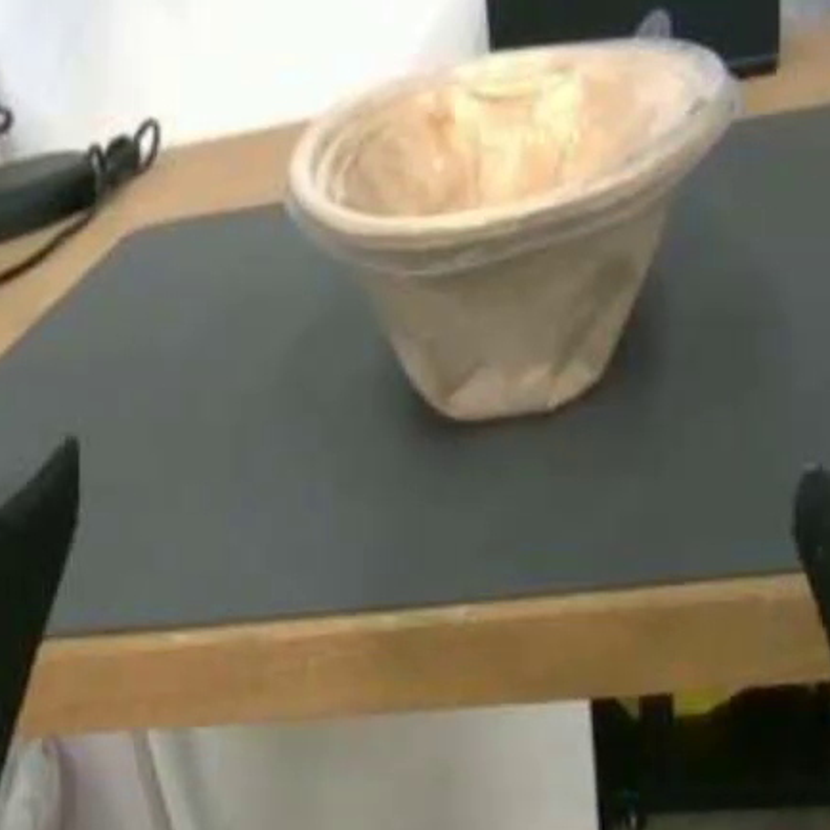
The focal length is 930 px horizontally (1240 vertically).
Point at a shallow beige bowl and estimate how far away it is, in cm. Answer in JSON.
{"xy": [509, 220], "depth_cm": 24.1}
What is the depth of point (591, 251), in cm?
26.1
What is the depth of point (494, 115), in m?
0.40
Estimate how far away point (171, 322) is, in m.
0.46
